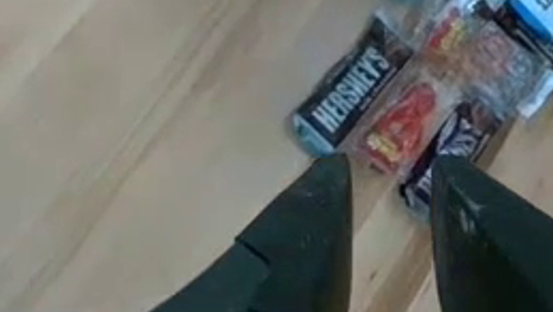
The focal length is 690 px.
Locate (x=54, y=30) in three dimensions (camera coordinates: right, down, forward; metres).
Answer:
(-0.109, -0.062, 0.347)

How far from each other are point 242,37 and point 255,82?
0.025 m

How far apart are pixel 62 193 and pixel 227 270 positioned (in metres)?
0.285

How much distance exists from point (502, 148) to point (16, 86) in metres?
0.261

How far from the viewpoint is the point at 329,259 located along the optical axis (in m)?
0.073

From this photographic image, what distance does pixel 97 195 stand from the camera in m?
0.343

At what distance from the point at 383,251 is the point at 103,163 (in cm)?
14.9

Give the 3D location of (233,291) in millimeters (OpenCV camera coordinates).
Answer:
(-4, 12, 66)

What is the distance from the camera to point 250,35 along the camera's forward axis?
1.202 feet

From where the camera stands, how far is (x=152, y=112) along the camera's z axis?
1.155 feet

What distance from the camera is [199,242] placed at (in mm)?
350

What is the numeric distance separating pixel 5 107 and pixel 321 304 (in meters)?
0.306

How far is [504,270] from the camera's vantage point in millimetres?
71

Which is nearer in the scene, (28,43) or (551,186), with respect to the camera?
(28,43)

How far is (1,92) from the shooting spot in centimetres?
33.9

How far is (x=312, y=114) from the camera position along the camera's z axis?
359 millimetres

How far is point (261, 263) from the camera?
0.071 meters

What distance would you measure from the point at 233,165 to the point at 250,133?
0.061 feet

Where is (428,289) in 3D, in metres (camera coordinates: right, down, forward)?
(0.081, 0.070, 0.371)
